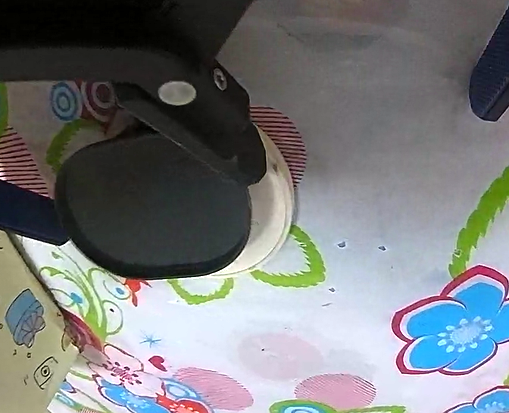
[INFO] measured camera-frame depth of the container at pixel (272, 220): 13.9 centimeters
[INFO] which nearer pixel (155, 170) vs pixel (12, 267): pixel (155, 170)
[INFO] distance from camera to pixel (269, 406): 24.0 centimeters
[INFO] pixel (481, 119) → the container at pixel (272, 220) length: 8.5 centimeters
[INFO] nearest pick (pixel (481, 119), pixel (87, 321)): pixel (481, 119)
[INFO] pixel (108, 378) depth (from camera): 26.7 centimeters
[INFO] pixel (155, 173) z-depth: 10.8 centimeters
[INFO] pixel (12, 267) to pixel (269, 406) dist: 19.8 centimeters
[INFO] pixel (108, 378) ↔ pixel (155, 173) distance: 23.9 centimeters
